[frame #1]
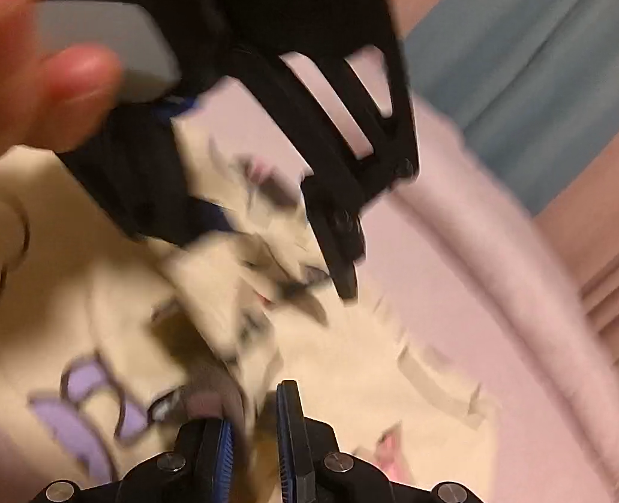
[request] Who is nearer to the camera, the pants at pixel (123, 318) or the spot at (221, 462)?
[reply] The closer one is the spot at (221, 462).
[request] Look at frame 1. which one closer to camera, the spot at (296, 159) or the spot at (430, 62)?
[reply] The spot at (296, 159) is closer.
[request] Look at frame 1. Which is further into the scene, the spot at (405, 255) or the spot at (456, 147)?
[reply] Probably the spot at (456, 147).
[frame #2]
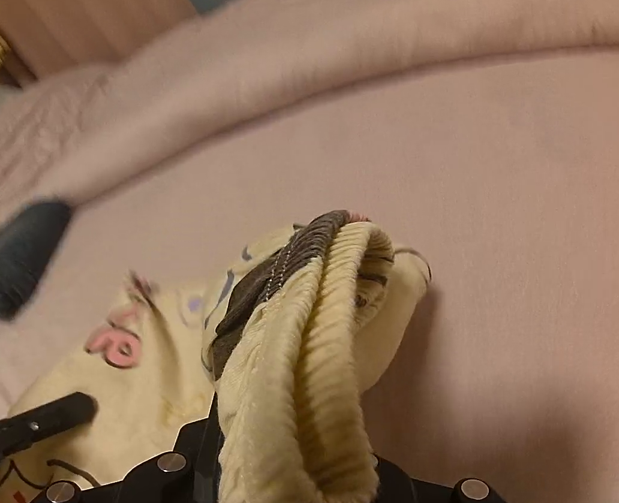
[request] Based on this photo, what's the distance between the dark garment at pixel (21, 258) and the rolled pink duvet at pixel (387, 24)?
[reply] Around 25.5 in, point to point.
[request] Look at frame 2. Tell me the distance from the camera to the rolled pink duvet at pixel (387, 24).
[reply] Maybe 15.0 in.
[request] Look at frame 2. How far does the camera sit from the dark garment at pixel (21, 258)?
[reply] 19.5 in or so.
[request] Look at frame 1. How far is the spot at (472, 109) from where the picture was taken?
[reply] Looks like 45.9 in.
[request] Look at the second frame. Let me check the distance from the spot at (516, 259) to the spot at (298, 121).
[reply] Just about 11.8 in.
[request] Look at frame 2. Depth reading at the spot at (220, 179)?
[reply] Around 15.4 in.
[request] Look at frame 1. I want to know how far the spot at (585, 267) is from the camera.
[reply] The depth is 45.7 in.
